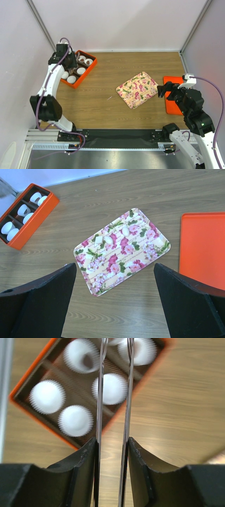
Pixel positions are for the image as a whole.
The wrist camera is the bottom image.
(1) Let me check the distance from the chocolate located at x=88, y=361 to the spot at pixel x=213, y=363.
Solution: roughly 33.4 centimeters
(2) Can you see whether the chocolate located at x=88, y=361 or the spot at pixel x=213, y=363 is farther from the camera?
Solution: My answer is the spot at pixel x=213, y=363.
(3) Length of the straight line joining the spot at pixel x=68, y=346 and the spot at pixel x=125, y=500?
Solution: I get 41.1 centimeters.
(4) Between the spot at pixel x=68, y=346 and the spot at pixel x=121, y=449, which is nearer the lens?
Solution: The spot at pixel x=68, y=346 is closer to the camera.
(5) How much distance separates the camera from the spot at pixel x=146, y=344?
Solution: Roughly 31.8 centimeters from the viewpoint.
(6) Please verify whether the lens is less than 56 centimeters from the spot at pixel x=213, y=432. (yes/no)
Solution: yes
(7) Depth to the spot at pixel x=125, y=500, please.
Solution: The spot at pixel x=125, y=500 sits about 37.4 centimeters away.
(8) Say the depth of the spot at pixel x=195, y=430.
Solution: Maybe 37.9 centimeters.
